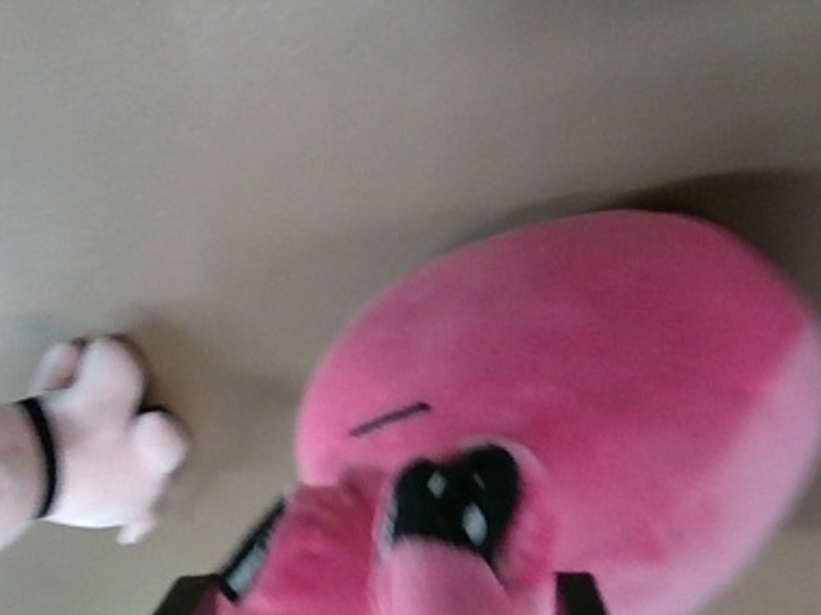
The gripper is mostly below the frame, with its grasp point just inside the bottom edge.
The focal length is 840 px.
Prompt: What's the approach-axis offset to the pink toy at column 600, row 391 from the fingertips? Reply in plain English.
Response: Depth-wise, along the approach, the pink toy at column 600, row 391 lies in front of the fingers by 4.5 centimetres.

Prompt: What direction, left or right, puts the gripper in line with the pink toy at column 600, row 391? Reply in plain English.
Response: Relative to my fingers, the pink toy at column 600, row 391 is on my right.

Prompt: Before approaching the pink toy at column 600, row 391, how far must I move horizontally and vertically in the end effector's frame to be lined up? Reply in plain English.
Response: The alignment correction needed for the pink toy at column 600, row 391 in the gripper frame is 5.0 centimetres to the right and 3.3 centimetres up.

